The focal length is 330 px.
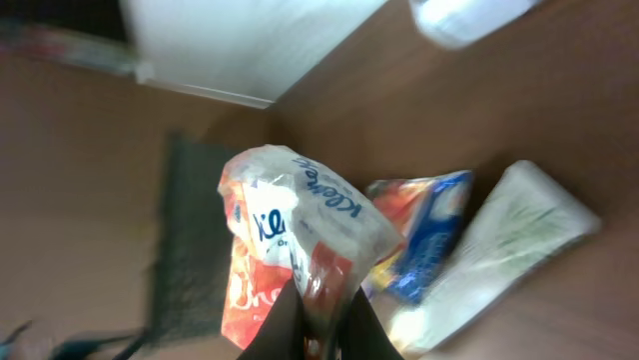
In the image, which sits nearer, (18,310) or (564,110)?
(564,110)

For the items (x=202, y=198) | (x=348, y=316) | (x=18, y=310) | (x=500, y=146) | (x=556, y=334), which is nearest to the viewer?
(x=348, y=316)

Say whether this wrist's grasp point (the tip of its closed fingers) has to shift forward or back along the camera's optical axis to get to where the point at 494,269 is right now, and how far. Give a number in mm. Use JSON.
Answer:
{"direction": "forward", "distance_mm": 149}

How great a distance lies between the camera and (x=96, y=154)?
86.1 centimetres

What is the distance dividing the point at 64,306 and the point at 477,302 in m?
0.961

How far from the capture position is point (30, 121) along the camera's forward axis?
808 millimetres

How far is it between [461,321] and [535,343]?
0.192 feet

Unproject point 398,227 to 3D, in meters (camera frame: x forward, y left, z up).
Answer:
(0.360, -0.091, -0.054)

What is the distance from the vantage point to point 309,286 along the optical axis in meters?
0.079

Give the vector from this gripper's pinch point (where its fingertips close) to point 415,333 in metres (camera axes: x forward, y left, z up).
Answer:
(0.199, -0.091, -0.106)

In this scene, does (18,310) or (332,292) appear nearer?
(332,292)

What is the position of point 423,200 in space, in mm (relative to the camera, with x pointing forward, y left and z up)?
(341, -113, -23)

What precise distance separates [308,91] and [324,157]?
0.201 meters

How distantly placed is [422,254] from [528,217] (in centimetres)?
9.9

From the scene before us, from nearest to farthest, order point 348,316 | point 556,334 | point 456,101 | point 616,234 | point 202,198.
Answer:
point 348,316 → point 616,234 → point 556,334 → point 456,101 → point 202,198

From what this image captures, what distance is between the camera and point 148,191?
2.971 feet

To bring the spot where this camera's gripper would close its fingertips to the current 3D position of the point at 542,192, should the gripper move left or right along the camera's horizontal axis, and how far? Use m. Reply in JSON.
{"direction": "right", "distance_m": 0.165}

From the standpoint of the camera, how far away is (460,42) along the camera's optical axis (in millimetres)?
330

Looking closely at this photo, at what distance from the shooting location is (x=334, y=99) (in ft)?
1.969

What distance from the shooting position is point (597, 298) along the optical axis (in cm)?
21.0

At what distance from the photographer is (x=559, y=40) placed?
0.251 m

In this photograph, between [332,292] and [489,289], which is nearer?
[332,292]

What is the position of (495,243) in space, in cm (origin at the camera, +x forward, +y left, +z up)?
(24.2, -13.5, -4.8)

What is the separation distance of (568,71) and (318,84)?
0.489 metres

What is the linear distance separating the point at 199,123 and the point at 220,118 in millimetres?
65

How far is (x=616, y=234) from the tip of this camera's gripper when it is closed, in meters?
0.221

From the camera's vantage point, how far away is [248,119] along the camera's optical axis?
1.039 m
